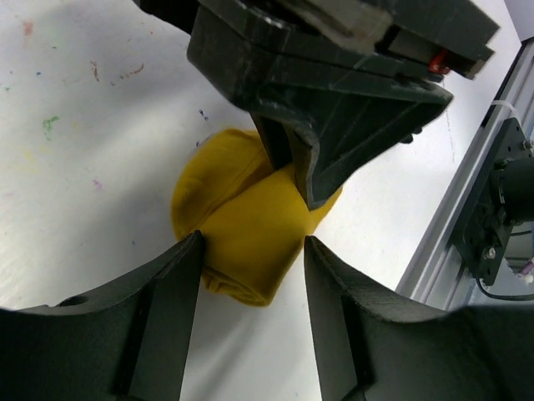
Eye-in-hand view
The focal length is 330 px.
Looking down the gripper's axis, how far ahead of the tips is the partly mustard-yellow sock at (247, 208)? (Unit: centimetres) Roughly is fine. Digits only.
1
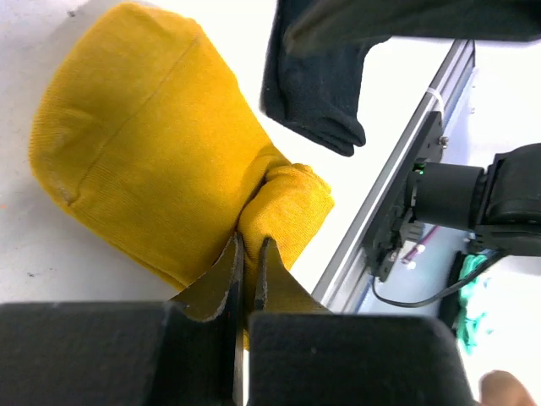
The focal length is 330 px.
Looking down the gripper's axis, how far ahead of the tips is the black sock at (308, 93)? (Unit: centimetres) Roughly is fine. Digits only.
7
